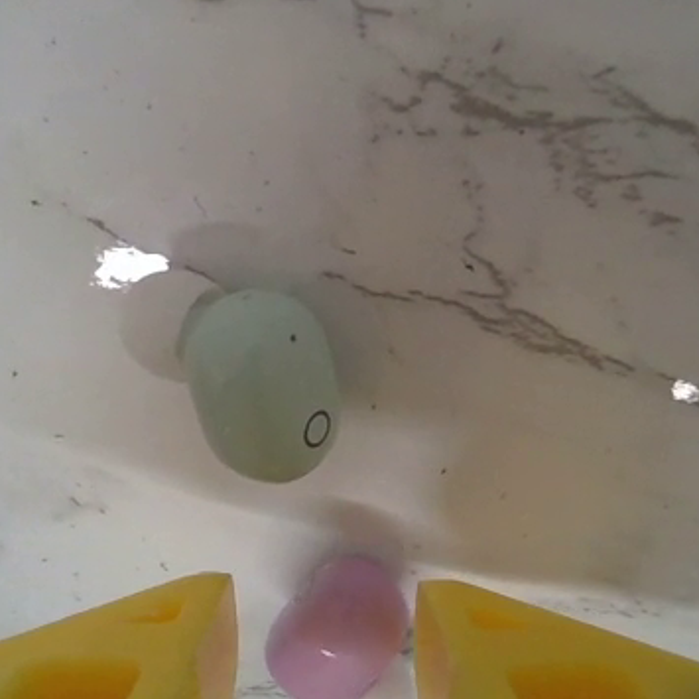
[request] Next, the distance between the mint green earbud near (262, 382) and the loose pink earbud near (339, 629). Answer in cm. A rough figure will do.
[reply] 4 centimetres
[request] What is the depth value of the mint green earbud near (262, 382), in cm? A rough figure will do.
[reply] 8 centimetres
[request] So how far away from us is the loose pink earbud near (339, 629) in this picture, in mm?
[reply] 95 millimetres
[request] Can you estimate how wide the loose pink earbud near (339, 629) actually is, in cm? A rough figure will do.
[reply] 2 centimetres
